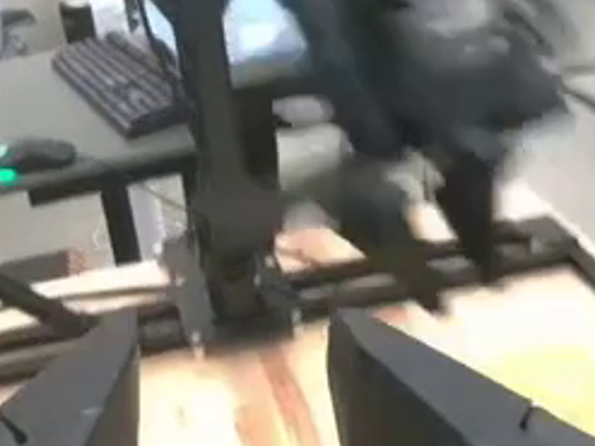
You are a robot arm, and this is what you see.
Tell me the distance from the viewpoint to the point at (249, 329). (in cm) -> 84.2 centimetres
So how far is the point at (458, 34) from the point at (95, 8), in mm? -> 1803 millimetres
